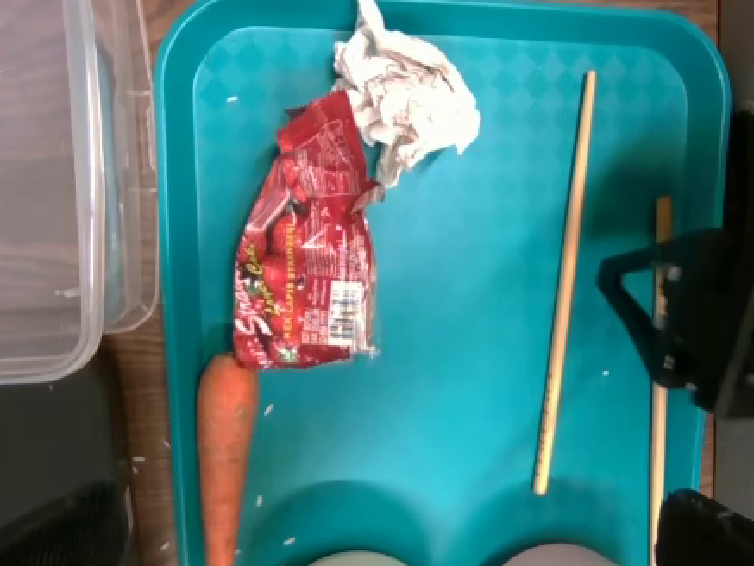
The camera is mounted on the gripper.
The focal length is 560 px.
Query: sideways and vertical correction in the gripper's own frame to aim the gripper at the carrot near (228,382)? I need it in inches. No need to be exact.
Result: To line the gripper up with the carrot near (228,382) in its own frame, it should move 3 in to the left and 3 in down.
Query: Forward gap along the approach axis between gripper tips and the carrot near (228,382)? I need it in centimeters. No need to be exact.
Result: Approximately 16 cm.
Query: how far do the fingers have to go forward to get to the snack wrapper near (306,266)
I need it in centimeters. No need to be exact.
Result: The snack wrapper near (306,266): 19 cm.
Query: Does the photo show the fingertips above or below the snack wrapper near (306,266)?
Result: In the photo, the fingertips are below the snack wrapper near (306,266).
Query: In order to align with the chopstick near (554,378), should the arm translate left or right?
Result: Right.
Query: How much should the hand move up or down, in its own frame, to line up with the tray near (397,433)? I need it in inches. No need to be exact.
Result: For the arm to point straight at the tray near (397,433), its up/down shift in gripper coordinates is 5 in down.
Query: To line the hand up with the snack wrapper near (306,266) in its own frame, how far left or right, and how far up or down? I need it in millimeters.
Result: Aligning the claw with the snack wrapper near (306,266) in the gripper's frame takes 43 mm to the left and 31 mm down.
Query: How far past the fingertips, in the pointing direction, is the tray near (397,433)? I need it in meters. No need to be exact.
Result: Close to 0.19 m.
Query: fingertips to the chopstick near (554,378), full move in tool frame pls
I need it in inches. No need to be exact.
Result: Using the gripper's own axes, the move from the fingertips to the chopstick near (554,378) is 4 in to the right, 4 in down and 8 in forward.
